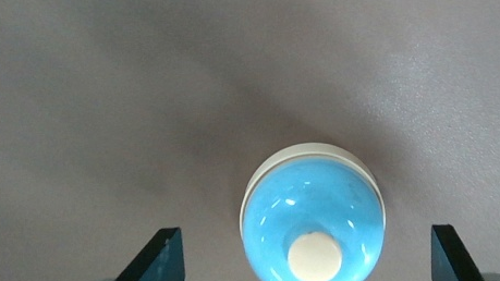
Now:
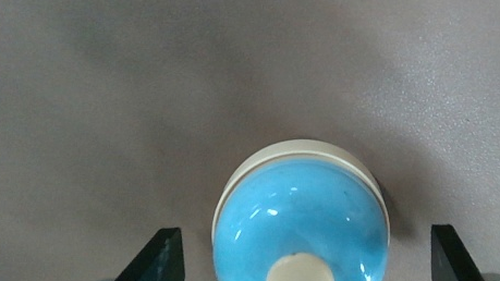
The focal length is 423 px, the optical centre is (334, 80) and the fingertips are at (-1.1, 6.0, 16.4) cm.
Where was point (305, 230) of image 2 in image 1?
[318, 214]
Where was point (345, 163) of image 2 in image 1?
[347, 161]
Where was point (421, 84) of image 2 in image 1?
[410, 97]
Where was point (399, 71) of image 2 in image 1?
[393, 86]
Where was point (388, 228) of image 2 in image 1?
[383, 214]
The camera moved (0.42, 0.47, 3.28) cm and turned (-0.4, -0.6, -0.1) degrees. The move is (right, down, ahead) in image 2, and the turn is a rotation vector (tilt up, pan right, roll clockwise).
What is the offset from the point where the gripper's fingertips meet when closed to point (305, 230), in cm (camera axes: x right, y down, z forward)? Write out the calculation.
In image 1: (318, 214)
Lens distortion: small
Corrected for the turn = (318, 214) rotated by (0.4, 0.6, 0.1) degrees = (322, 211)
Disparity in y = 211 − 230 = -19 px
Pixels from centre = 211 − 80 = 131 px
Depth = (focal length × move down − pixels from centre × move ahead) ÷ disparity = (423 × 0.47 − 131 × 3.28) ÷ (-19) = (198.81 − 429.68) ÷ (-19) = -230.87 ÷ (-19) = 12.2 cm
Right of the camera = (x − centre x) × depth ÷ focal length = (305 − 334) × 12.2 ÷ 423 = -0.8 cm
Down from the camera = (y − centre y) × depth ÷ focal length = (230 − 80) × 12.2 ÷ 423 = 4.3 cm
From the fingertips = (right, down, depth) − fingertips = (-0.8, 4.3, 12.2) − (-1.1, 6.0, 16.4) = (0.3, -1.7, -4.2) cm
Between the fingers? no
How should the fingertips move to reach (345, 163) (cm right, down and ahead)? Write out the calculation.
In image 1: (347, 161)
Lens distortion: small
Corrected for the turn = (347, 161) rotated by (0.4, 0.6, 0.1) degrees = (351, 158)
Disparity in x = 351 − 345 = 6 px, too small to triangulate
Depth by eye ≈ 14.7 cm
Right of the camera = (x − centre x) × depth ÷ focal length = (345 − 334) × 14.7 ÷ 423 = 0.4 cm
Down from the camera = (y − centre y) × depth ÷ focal length = (163 − 80) × 14.7 ÷ 423 = 2.9 cm
From the fingertips = (right, down, depth) − fingertips = (0.4, 2.9, 14.7) − (-1.1, 6.0, 16.4) = (1.5, -3.1, -1.7) cm
Between the fingers? no
